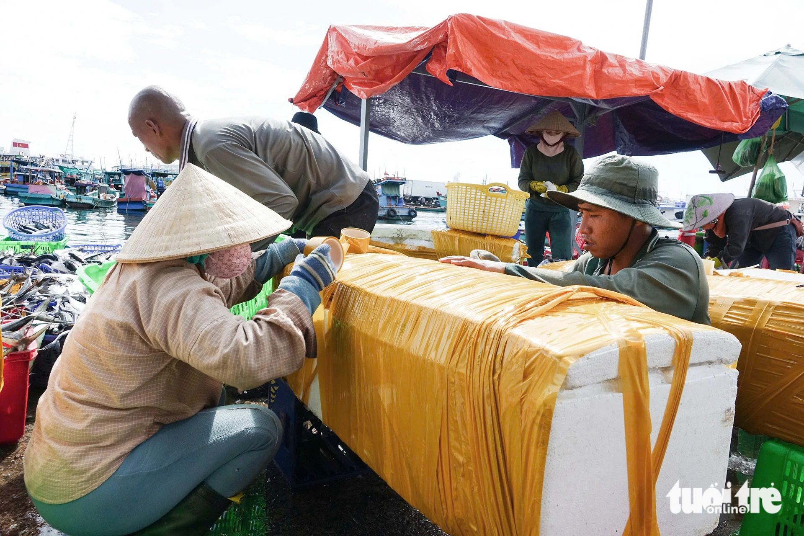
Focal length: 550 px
Does the yellow plastic basket at column 485, row 208 fall at a range of less than 1.3 meters from the camera? (Y/N)
Answer:
N
distance from camera to the green bucket hat at column 619, row 189?
Answer:
1.51 meters
The conical straw hat at column 199, row 220 — depth?
Answer:
1.24 meters
how far away is the blue striped glove at column 310, row 277 from the camera in this shot
Answer:
1.29 meters
Which is at a greater distance from the camera, the point at column 360, row 218 or the point at column 754, row 382?
Answer:
The point at column 360, row 218
The point at column 406, row 52: how much farther than the point at column 330, row 302?
Answer:
1.34 meters
How far is the conical straw hat at column 199, row 220 located from the yellow plastic basket at column 485, row 208?
Answer:
1.95 meters
